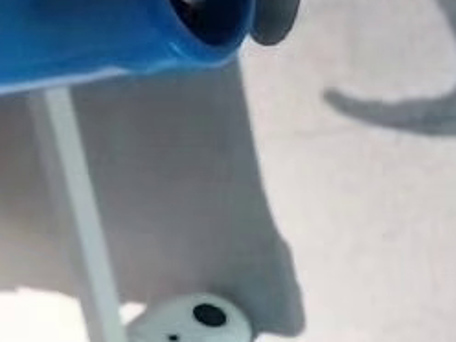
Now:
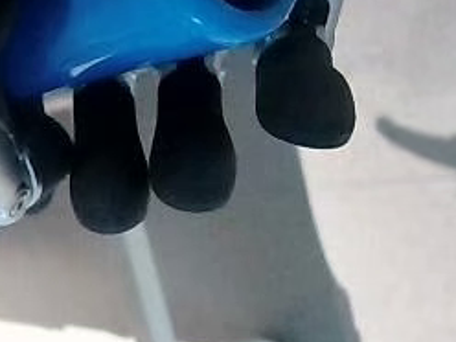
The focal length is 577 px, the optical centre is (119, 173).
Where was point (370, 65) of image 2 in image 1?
[316, 10]
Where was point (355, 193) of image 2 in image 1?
[299, 143]
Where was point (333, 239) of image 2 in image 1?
[277, 190]
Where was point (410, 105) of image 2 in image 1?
[354, 51]
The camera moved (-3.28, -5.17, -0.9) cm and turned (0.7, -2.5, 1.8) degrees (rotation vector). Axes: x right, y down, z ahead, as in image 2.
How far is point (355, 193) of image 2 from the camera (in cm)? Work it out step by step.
Same point in image 1: (299, 143)
Lens distortion: small
With the camera's turn undone = (299, 143) rotated by (-0.7, 2.5, -1.8) degrees = (326, 144)
Shift in y = 144 − 193 = -49 px
Pixels from centre = 144 − 173 = -29 px
Depth = (focal length × move down − pixels from centre × move ahead) ÷ shift = (577 × (-5.17) − (-29) × (-0.9)) ÷ (-49) = (-2983.09 − 26.1) ÷ (-49) = -3009.19 ÷ (-49) = 61.4 cm
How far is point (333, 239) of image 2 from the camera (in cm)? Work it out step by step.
Same point in image 1: (277, 190)
Lens distortion: small
With the camera's turn undone = (277, 190) rotated by (-0.7, 2.5, -1.8) degrees = (305, 192)
Shift in y = 192 − 239 = -47 px
Pixels from centre = 192 − 173 = 19 px
Depth = (focal length × move down − pixels from centre × move ahead) ÷ shift = (577 × (-5.17) − 19 × (-0.9)) ÷ (-47) = (-2983.09 − (-17.1)) ÷ (-47) = -2965.99 ÷ (-47) = 63.1 cm
